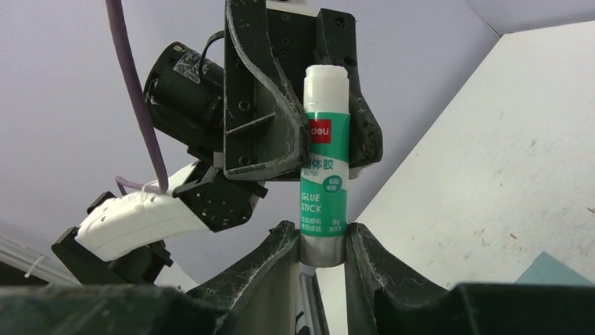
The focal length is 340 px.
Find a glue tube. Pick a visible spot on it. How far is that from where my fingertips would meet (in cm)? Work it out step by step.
Where the fingertips would meet: at (322, 229), depth ≈ 14.9 cm
Glue tube: at (323, 185), depth ≈ 12.6 cm
Ahead = object depth - fingertip depth = 12.6 - 14.9 = -2.3 cm
Right of the fingertips ≈ 0.1 cm
Down from the fingertips ≈ -1.9 cm
Straight-line distance = √(ahead² + right² + down²) = √((-2.3)² + 0.1² + (-1.9)²) = 3.0 cm
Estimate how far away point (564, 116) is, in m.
0.477
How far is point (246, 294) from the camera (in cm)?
6.8
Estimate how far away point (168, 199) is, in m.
0.339
